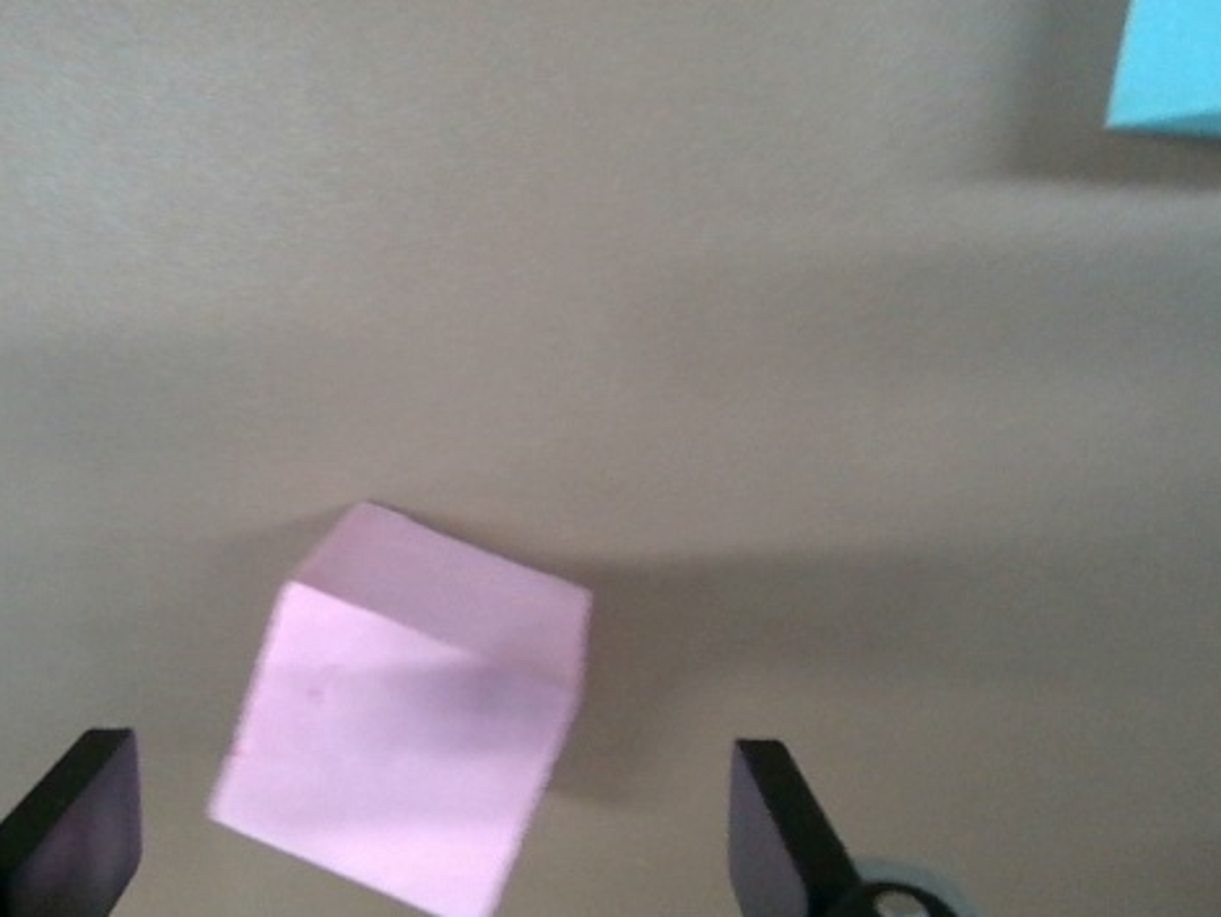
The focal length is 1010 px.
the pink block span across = 0.063m
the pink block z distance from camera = 0.204m
